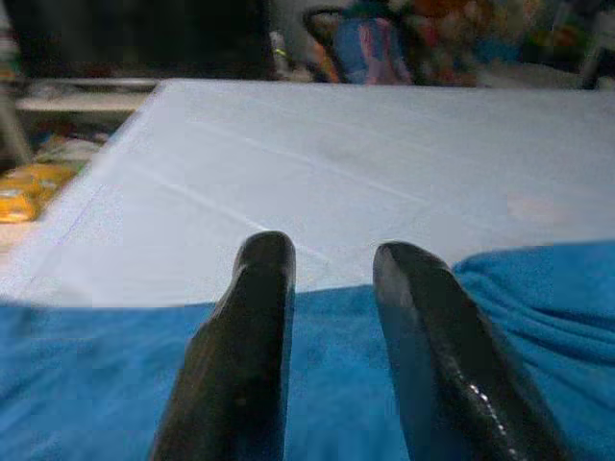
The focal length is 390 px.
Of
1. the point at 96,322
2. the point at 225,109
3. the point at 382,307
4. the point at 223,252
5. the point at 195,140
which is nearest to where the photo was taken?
the point at 382,307

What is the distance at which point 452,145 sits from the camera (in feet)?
1.56

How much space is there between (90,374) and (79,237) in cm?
15.8

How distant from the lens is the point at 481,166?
1.406ft

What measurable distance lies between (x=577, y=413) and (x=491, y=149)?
1.187 feet

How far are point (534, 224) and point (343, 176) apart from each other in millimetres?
177

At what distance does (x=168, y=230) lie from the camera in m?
0.32

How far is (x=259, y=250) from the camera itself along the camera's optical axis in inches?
3.44

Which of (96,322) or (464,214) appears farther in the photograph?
(464,214)

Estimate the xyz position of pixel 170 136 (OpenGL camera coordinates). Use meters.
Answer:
(-0.168, 0.111, -0.471)

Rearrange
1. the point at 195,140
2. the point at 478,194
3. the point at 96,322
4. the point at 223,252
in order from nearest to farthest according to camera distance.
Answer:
the point at 96,322 < the point at 223,252 < the point at 478,194 < the point at 195,140

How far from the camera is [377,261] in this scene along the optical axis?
0.354 feet

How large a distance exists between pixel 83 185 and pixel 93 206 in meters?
0.04

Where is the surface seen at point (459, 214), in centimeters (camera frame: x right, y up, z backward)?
(12.9, 1.3, -34.4)

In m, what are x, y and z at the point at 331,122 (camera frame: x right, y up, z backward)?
(0.026, 0.144, -0.529)

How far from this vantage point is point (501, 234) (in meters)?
0.32

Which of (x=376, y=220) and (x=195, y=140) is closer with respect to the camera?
(x=376, y=220)

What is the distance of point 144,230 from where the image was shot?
1.030ft

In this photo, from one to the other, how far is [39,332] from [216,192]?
19.2cm

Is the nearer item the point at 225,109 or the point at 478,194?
the point at 478,194

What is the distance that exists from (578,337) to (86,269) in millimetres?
297

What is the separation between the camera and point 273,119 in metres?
0.53

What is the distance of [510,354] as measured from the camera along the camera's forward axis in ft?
0.21
